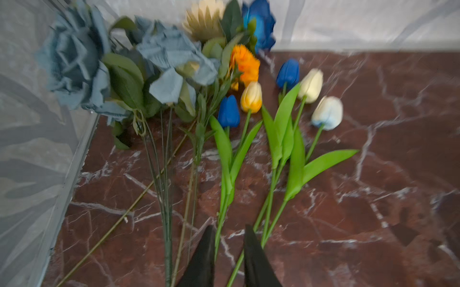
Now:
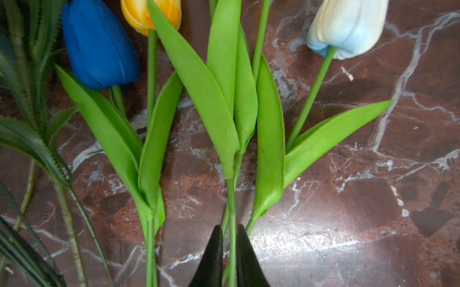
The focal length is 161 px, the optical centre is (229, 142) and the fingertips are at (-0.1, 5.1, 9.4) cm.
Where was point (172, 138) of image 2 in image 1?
[246, 155]
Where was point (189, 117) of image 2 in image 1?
[255, 147]
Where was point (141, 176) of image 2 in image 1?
[232, 167]
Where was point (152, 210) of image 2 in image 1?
[231, 188]
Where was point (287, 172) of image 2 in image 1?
[305, 175]
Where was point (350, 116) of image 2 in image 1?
[337, 154]
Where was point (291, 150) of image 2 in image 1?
[307, 163]
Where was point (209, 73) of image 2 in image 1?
[274, 124]
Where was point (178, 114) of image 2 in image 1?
[251, 145]
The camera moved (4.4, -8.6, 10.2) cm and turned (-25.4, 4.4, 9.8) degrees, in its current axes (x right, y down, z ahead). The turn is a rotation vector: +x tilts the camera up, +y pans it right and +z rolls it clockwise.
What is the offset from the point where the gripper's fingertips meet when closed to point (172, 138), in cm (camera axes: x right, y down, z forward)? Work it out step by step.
Same point in image 1: (246, 155)
Lens distortion: small
Without the rotation = (246, 155) rotated by (25.4, -4.4, -9.8) degrees = (230, 79)
Shift in y = 79 - 138 = -59 px
Pixels from centre = 79 - 142 = -63 px
Depth = (focal length * move down - pixels from centre * move ahead) / shift = (161 * (-8.6) - (-63) * 10.2) / (-59) = (-1384.6 - (-642.6)) / (-59) = -742 / (-59) = 12.6 cm
Right of the camera = (x - centre x) * depth / focal length = (172 - 229) * 12.6 / 161 = -4.5 cm
Down from the camera = (y - centre y) * depth / focal length = (138 - 142) * 12.6 / 161 = -0.3 cm
Offset = (right, down, depth) - fingertips = (-4.5, -0.3, 12.6) - (-0.1, 5.1, 9.4) = (-4.4, -5.4, 3.2) cm
If I closed now, would that point be between the fingertips? no
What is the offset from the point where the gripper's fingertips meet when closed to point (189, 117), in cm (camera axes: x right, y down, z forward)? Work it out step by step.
Same point in image 1: (255, 147)
Lens distortion: small
Without the rotation = (255, 147) rotated by (25.4, -4.4, -9.8) degrees = (238, 68)
Shift in x = 238 - 189 = 49 px
Pixels from centre = 238 - 229 = 9 px
Depth = (focal length * move right - pixels from centre * move ahead) / shift = (161 * 4.4 - 9 * 10.2) / 49 = (708.4 - 91.8) / 49 = 616.6 / 49 = 12.6 cm
Right of the camera = (x - centre x) * depth / focal length = (189 - 229) * 12.6 / 161 = -3.1 cm
Down from the camera = (y - centre y) * depth / focal length = (117 - 142) * 12.6 / 161 = -2.0 cm
Offset = (right, down, depth) - fingertips = (-3.1, -2.0, 12.6) - (-0.1, 5.1, 9.4) = (-3.0, -7.1, 3.2) cm
If I closed now, would that point be between the fingertips? no
